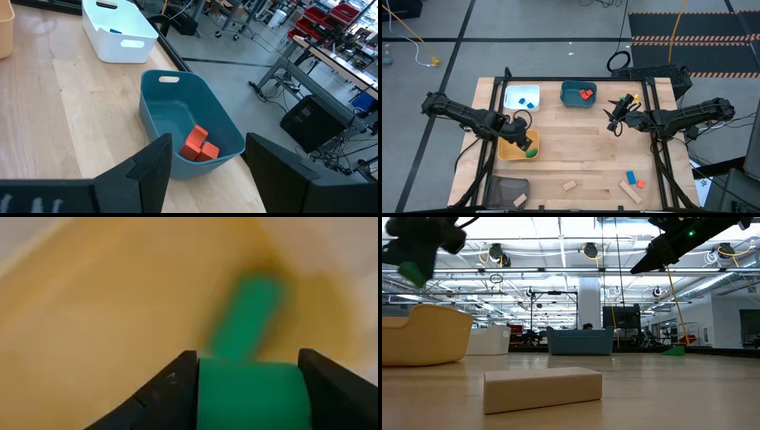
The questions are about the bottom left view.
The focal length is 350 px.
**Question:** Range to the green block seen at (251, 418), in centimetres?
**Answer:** around 7.8 cm

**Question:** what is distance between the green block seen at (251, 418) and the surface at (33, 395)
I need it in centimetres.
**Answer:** around 18.2 cm

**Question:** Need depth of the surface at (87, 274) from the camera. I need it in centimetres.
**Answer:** around 21.4 cm

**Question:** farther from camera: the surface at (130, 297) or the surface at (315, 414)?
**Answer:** the surface at (130, 297)

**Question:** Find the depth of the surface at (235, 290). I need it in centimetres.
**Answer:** around 23.3 cm

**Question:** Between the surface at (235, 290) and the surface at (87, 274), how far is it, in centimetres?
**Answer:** around 9.6 cm

